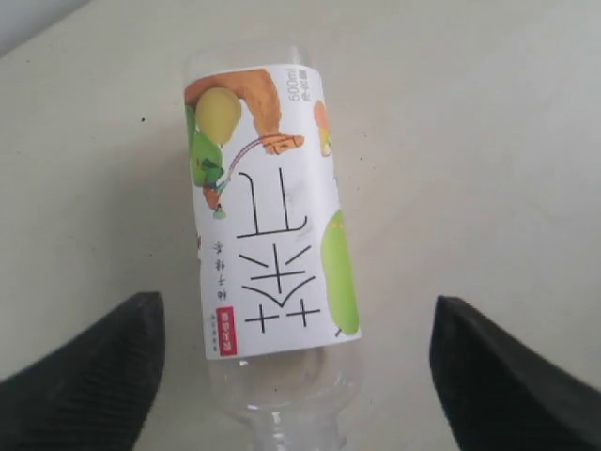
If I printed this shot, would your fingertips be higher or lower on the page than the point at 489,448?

The fingertips are higher in the shot.

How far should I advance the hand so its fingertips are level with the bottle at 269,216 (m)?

Measured along the approach axis, the fingertips are short of the bottle at 269,216 by 0.060 metres.

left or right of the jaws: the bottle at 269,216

The lateral correction needed for the bottle at 269,216 is to the left.

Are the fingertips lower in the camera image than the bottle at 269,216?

Yes.

